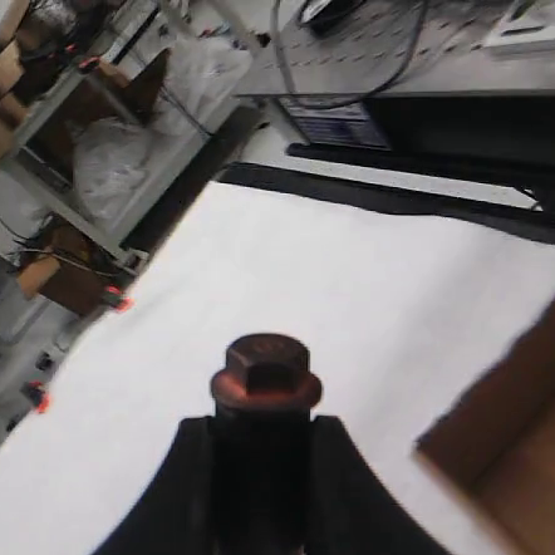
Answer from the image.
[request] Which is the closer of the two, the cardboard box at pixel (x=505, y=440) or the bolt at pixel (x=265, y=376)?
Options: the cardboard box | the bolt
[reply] the bolt
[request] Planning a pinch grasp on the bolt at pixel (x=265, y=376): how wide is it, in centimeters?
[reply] 1.6 cm
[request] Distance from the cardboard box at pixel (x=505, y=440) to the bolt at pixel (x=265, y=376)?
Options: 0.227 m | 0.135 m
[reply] 0.227 m
